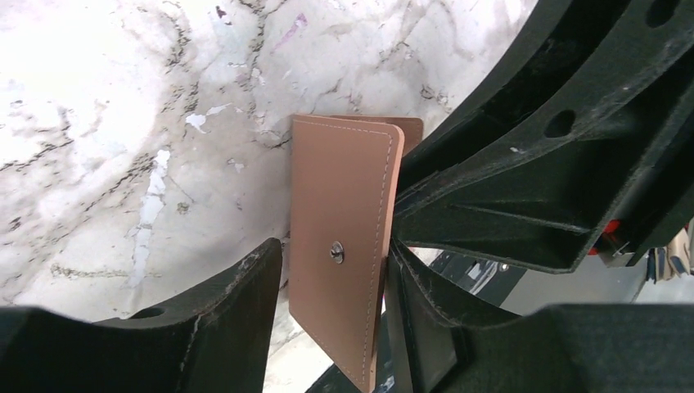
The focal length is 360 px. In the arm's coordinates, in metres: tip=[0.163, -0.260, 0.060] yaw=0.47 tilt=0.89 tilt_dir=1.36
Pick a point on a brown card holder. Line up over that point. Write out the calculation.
Brown card holder: at (348, 147)
Spot straight below the gripper: (333, 245)
Gap right in the image ≈ 0.005 m
Gap up in the image ≈ 0.041 m
Image right, in the arm's axes = (cos(yaw), sin(yaw)) = (cos(0.47), sin(0.47)) = (0.892, 0.453)
Image up, in the arm's axes = (-sin(yaw), cos(yaw)) = (-0.453, 0.892)
Move = gap right × image right + gap up × image up = 0.005 × (0.892, 0.453) + 0.041 × (-0.453, 0.892) = (-0.014, 0.039) m
New position = tip + move = (0.163, -0.260) + (-0.014, 0.039) = (0.149, -0.221) m
Length of the move = √((-0.014)² + 0.039²) = 0.041 m
Lined up before moving (within 0.02 m)? 0.041 ≥ 0.02, so no
